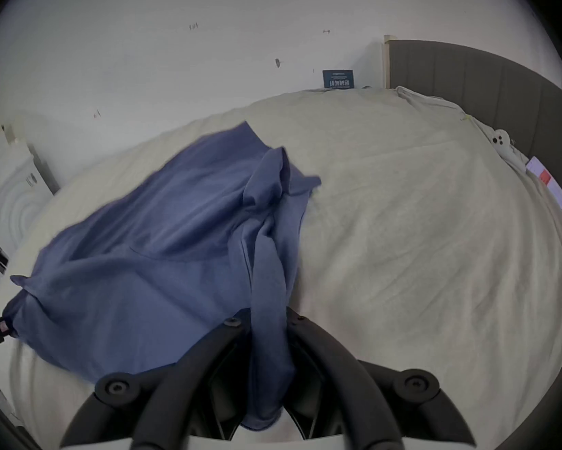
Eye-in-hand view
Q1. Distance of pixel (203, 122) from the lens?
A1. 649 mm

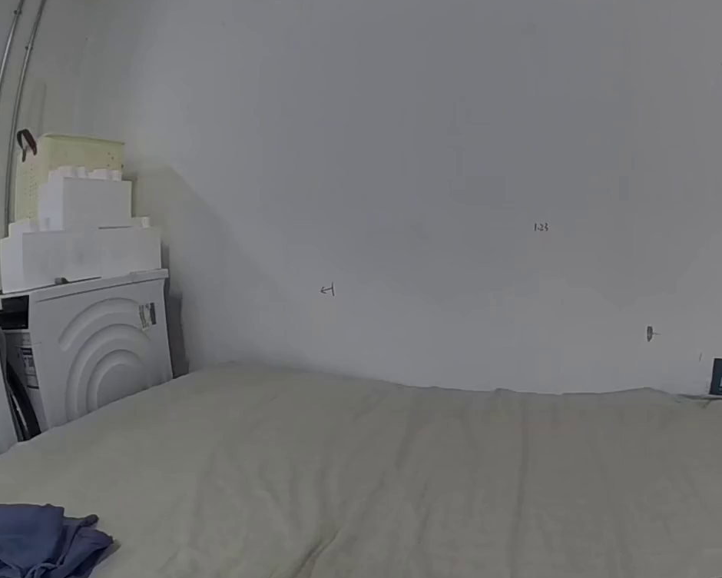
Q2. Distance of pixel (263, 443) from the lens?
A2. 823 mm

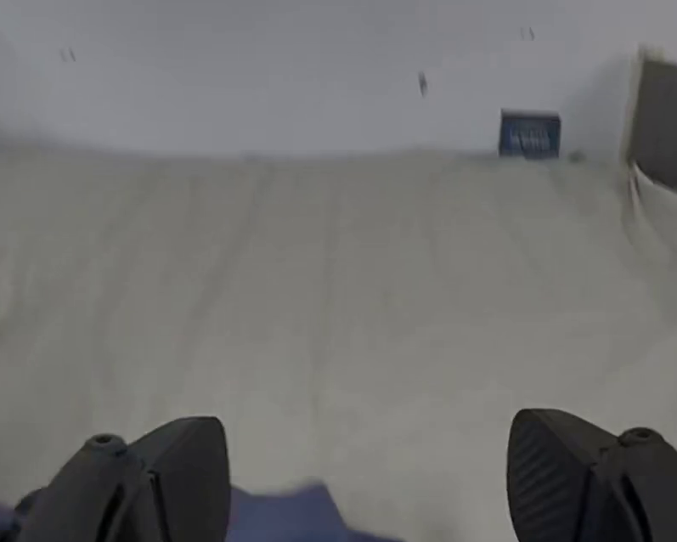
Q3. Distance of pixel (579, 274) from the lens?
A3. 674 mm

